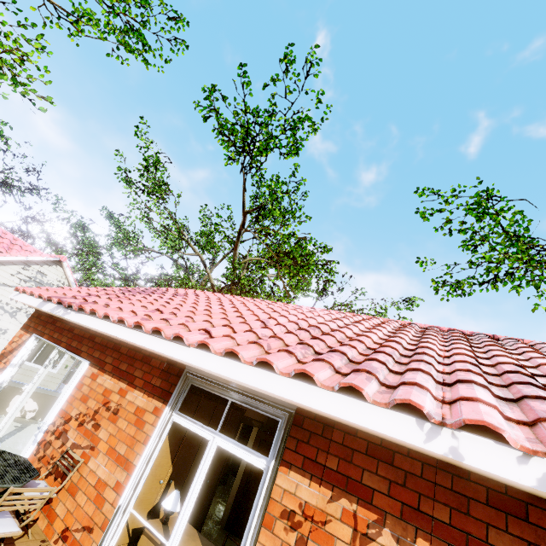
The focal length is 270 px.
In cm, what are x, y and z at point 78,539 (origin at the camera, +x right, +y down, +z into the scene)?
(-257, 352, 360)

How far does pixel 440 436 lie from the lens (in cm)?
220

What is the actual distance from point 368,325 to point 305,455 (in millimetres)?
4195

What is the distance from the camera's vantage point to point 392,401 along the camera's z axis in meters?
2.42

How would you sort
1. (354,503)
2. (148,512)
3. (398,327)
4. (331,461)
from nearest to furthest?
(354,503) < (331,461) < (148,512) < (398,327)

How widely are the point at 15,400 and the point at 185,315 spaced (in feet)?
20.5

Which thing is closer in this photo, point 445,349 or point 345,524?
point 345,524

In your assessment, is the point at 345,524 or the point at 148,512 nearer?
the point at 345,524

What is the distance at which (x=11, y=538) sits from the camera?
140 inches

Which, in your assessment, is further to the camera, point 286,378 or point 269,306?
point 269,306

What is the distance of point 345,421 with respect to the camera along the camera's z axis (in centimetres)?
267

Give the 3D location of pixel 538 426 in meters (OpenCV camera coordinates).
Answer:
(2.15, 1.24, 2.21)

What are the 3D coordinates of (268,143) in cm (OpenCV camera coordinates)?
(-19, -536, 1131)

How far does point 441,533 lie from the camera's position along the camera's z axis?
7.62ft

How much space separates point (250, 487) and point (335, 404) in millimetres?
5545

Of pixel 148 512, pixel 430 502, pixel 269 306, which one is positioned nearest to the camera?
pixel 430 502

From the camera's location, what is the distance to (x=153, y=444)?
12.8 ft

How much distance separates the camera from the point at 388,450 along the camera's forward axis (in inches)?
109

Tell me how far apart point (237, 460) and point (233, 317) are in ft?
28.1

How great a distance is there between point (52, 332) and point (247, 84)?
30.5ft

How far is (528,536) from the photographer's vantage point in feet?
6.98

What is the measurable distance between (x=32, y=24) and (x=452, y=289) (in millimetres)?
14157

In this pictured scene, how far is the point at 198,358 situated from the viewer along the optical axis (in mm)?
3654
